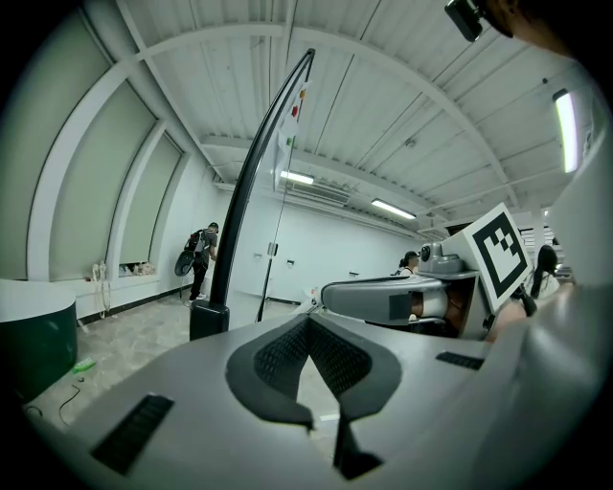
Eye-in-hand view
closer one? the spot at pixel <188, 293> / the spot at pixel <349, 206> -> The spot at pixel <188, 293>
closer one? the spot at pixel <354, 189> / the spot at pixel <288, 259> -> The spot at pixel <354, 189>
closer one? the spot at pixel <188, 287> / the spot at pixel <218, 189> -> The spot at pixel <188, 287>
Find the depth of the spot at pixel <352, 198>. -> 11.7 feet
